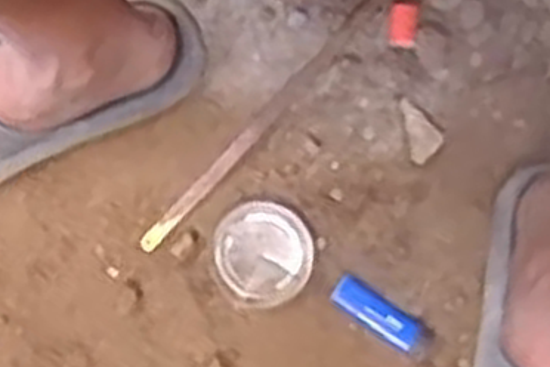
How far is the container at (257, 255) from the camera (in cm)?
83.6
